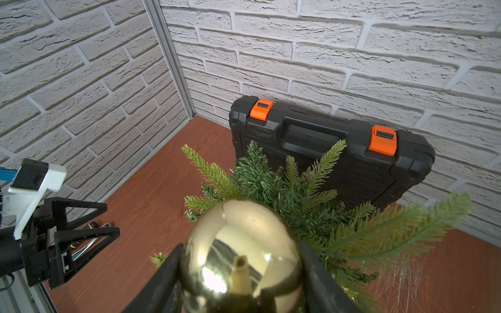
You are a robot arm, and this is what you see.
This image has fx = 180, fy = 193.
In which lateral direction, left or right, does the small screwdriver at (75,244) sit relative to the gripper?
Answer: Left
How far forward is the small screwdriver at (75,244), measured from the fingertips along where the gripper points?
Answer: 118mm
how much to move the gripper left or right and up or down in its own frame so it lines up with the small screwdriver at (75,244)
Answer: Left by 255mm; down by 147mm
